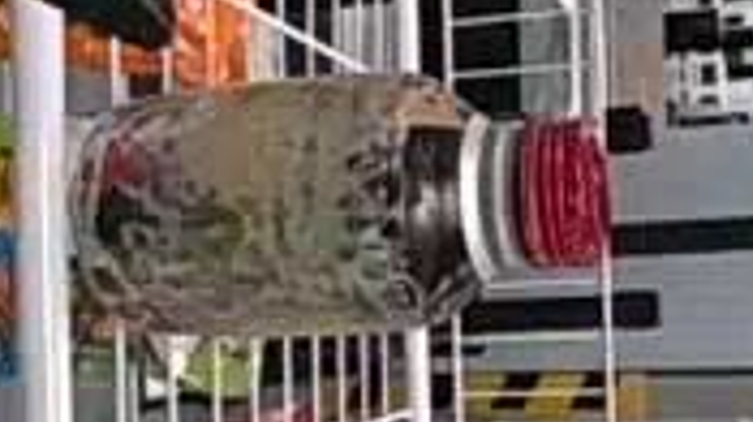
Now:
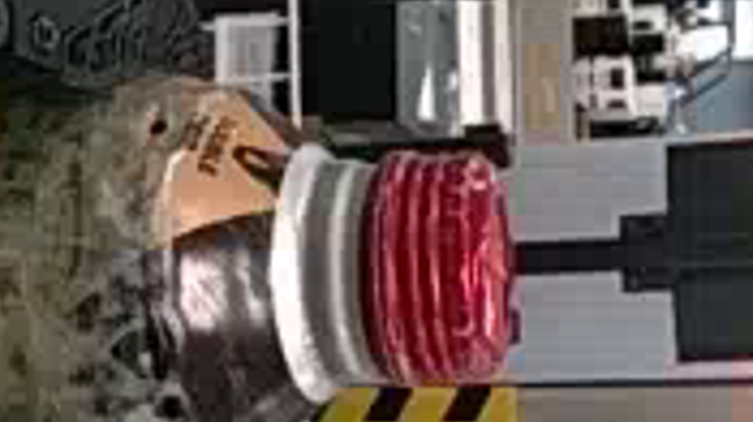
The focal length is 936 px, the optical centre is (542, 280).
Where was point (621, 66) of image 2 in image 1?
[713, 62]
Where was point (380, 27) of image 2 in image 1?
[501, 16]
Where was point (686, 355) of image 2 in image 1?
out of view
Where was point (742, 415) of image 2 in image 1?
out of view
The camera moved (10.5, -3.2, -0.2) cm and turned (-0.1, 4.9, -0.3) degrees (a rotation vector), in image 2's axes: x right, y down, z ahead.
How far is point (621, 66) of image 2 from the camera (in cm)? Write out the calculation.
In image 1: (713, 62)
Lens distortion: small
Without the rotation = (713, 62) rotated by (0.1, -4.9, 0.3) degrees = (633, 64)
Parallax in x = 633 - 621 = 12 px
Pixels from centre = 633 - 542 = 91 px
Depth = (focal length * move right - pixels from centre * move ahead) / parallax = (936 * 10.5 - 91 * (-0.2)) / 12 = (9828 - (-18.2)) / 12 = 9846.2 / 12 = 820.5 cm
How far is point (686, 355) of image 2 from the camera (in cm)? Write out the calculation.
In image 1: out of view, so can't triangulate
Estimated depth: about 141.6 cm
